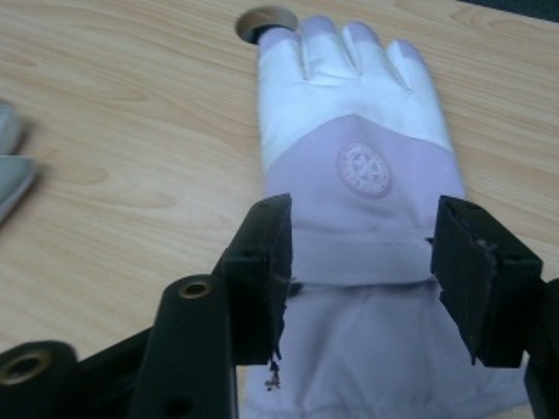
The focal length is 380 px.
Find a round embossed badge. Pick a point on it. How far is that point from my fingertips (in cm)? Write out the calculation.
Where the fingertips would meet: at (356, 231), depth ≈ 11.2 cm
Round embossed badge: at (364, 168), depth ≈ 18.5 cm
Forward = object depth − fingertip depth = 18.5 − 11.2 = 7.3 cm
Right of the fingertips ≈ 1.0 cm
Down from the fingertips ≈ -2.6 cm
Distance = √(forward² + right² + down²) = √(7.3² + 1.0² + (-2.6)²) = 7.8 cm
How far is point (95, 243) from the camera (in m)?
0.209
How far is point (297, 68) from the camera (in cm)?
22.1
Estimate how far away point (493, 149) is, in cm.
23.7
